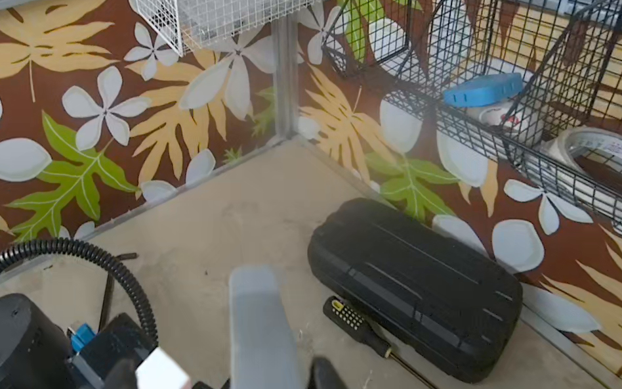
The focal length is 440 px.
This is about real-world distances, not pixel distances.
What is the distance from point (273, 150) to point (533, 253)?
1.503 feet

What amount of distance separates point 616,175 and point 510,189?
0.623ft

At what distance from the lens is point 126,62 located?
0.665 metres

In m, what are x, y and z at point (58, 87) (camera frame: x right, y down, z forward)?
(-0.391, -0.152, 0.609)

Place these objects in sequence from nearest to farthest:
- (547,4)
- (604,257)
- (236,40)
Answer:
1. (547,4)
2. (604,257)
3. (236,40)

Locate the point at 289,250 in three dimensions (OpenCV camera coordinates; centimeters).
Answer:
(-4.1, 7.9, 73.1)

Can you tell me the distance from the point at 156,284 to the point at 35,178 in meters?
0.262

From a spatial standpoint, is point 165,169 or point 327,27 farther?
point 165,169

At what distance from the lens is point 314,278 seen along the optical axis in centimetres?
69.3

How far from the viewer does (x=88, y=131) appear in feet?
2.233

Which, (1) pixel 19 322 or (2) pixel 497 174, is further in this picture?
(2) pixel 497 174

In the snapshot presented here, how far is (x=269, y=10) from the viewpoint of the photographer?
60.0 centimetres

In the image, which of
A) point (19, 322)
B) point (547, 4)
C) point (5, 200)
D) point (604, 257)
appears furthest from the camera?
point (5, 200)

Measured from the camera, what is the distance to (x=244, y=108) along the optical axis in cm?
89.1

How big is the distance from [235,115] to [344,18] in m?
0.293

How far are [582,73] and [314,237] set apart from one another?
35.6 cm

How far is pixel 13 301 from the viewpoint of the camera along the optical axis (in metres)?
0.247

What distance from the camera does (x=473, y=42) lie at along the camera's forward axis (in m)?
0.568

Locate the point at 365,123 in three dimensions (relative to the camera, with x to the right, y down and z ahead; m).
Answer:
(0.089, -0.120, 0.805)

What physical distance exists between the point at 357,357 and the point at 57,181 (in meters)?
0.531

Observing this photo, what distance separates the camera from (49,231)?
0.730 meters

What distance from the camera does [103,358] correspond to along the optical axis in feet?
0.631
